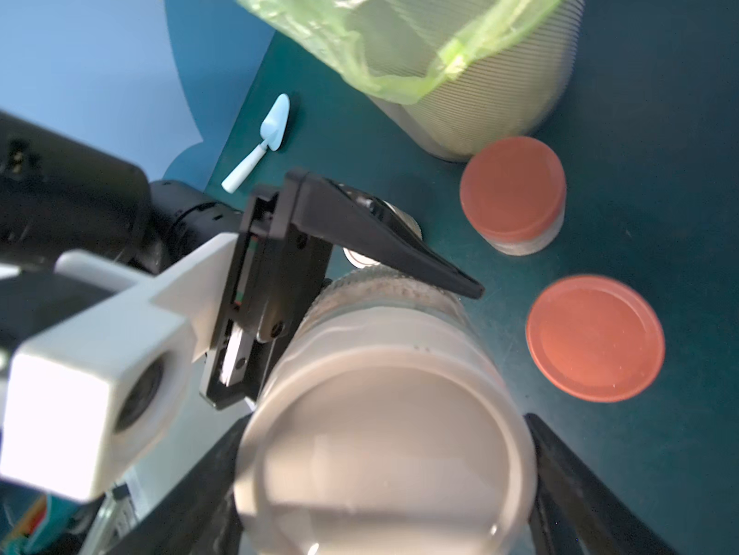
Q: Distance from camera: which is greater, the spot at x=591, y=491 or the spot at x=693, y=521?
(A) the spot at x=591, y=491
(B) the spot at x=693, y=521
A: B
Q: How far back from the lens is the spot at x=381, y=376?
(A) 14.2 cm
(B) 7.6 cm
A: B
Q: What's the additional depth of the spot at x=711, y=166 compared with the spot at x=91, y=370?
(A) 12.6 cm
(B) 20.4 cm
(C) 32.9 cm
(D) 7.8 cm
A: B
Q: How far does the camera sit from the spot at x=493, y=188?
(A) 10.9 cm
(B) 16.8 cm
(C) 40.1 cm
(D) 26.0 cm
A: D
Q: What's the distance to the spot at x=579, y=228 from the camera position?
(A) 31.7 cm
(B) 15.2 cm
A: A
